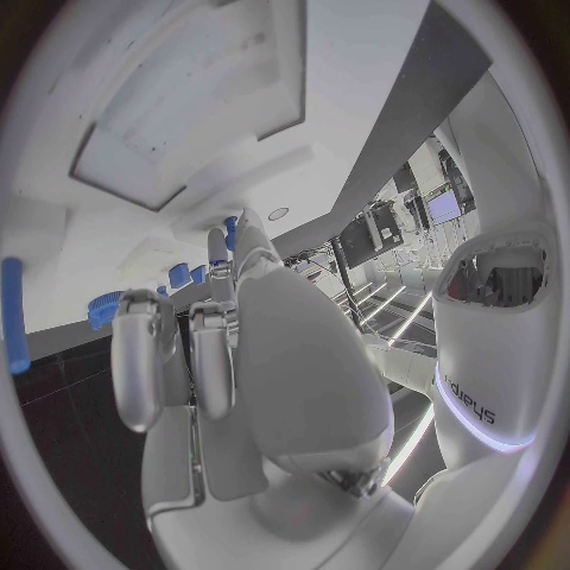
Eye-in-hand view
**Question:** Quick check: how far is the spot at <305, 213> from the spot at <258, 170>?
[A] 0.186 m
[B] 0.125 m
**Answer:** B

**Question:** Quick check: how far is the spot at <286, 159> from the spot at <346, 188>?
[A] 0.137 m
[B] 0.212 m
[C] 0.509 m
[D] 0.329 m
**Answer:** A

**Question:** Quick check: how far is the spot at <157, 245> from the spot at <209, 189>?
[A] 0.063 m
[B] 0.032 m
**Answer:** A

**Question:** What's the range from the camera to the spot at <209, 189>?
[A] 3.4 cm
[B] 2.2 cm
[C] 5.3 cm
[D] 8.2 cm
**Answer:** D

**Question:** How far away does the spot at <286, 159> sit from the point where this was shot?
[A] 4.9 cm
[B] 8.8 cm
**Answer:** B

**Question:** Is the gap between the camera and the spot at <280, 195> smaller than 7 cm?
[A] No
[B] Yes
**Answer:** A

